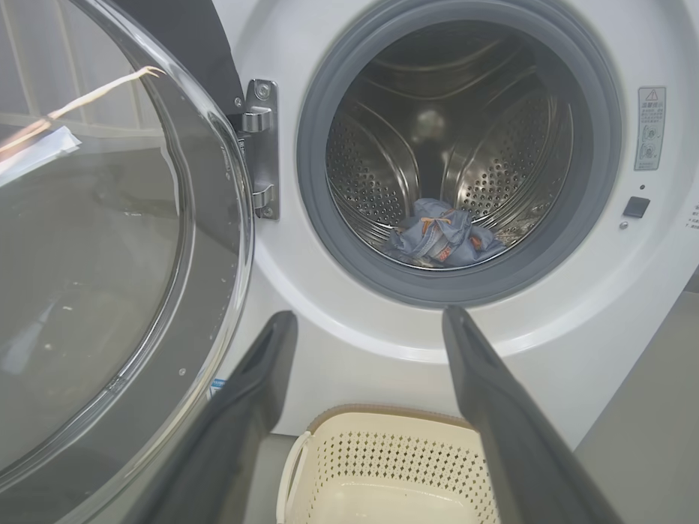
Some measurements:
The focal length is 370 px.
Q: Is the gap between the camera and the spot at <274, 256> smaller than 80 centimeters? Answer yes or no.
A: Yes.
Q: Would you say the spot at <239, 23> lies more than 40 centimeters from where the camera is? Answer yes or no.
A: No.
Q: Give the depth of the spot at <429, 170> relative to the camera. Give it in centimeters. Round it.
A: 65 centimeters.
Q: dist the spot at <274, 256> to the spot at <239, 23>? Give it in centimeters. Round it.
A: 23 centimeters.
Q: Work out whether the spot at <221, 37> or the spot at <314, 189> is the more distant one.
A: The spot at <314, 189>.
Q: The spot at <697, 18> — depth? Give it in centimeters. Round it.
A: 25 centimeters.
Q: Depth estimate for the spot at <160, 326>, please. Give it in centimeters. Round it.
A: 29 centimeters.
